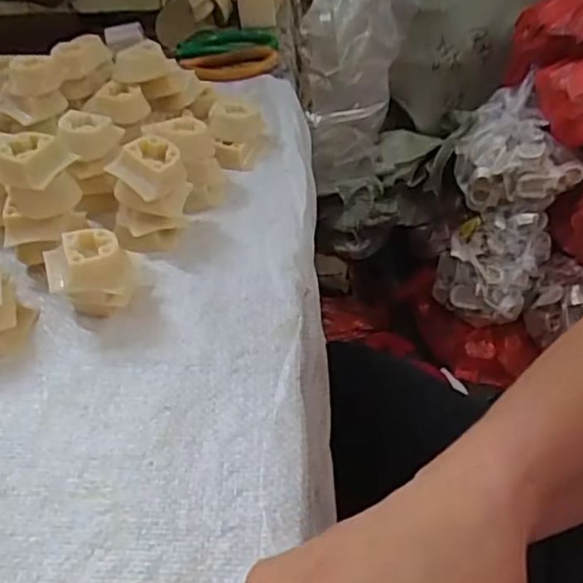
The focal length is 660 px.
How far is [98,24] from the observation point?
0.685 meters

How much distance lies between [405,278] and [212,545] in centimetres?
112.5

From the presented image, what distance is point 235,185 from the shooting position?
1.577 ft

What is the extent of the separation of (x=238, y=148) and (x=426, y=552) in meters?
0.379

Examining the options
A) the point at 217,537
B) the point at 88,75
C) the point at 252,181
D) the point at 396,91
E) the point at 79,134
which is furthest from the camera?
the point at 396,91

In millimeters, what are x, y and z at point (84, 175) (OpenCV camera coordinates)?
(-139, -78, 439)

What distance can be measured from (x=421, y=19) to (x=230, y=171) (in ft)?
3.246

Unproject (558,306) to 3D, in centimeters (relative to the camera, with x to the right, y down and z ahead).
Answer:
(47.7, 2.9, 118.9)

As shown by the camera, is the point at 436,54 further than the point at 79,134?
Yes

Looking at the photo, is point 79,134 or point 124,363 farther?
point 79,134

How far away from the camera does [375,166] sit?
1.199 meters

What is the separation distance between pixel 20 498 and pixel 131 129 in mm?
294

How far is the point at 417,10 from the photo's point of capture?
130.3 centimetres

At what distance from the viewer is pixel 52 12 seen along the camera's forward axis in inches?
26.10

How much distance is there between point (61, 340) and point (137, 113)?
0.218m

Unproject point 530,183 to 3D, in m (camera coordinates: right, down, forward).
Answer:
(0.413, -0.186, 1.159)

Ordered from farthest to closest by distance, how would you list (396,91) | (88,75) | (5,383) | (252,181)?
(396,91) → (88,75) → (252,181) → (5,383)

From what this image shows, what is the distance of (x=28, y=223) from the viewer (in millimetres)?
393

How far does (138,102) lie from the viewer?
51.3 cm

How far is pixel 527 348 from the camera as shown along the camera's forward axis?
124.0cm

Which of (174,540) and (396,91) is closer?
(174,540)

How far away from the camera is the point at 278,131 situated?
538mm

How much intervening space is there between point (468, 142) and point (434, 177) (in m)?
0.087
